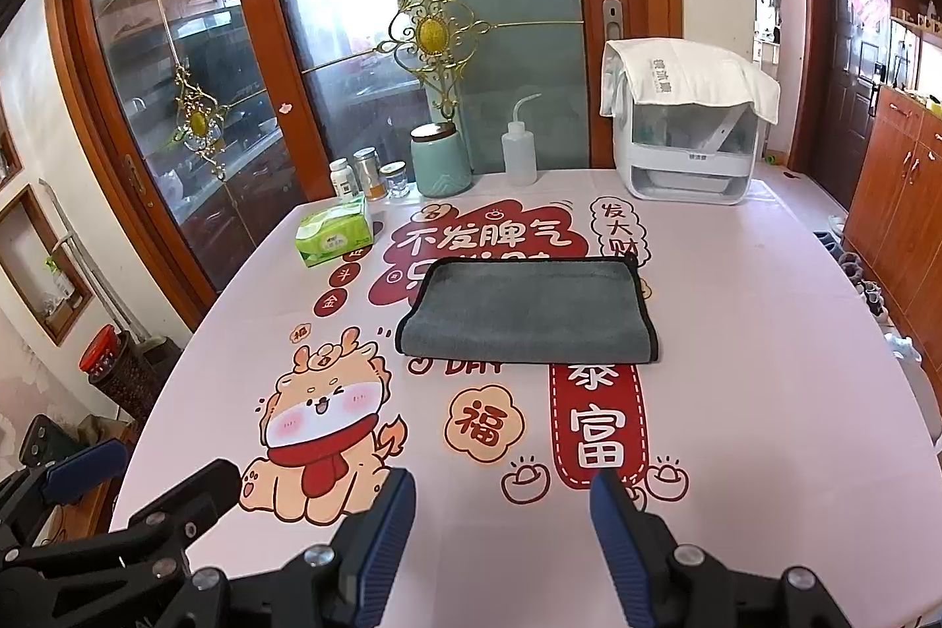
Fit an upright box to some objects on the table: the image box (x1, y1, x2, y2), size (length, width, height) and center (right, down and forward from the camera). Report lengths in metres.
gray folded towel: [395, 257, 658, 365], [0.288, 0.178, 0.030], [0.070, -0.013, 0.495] m

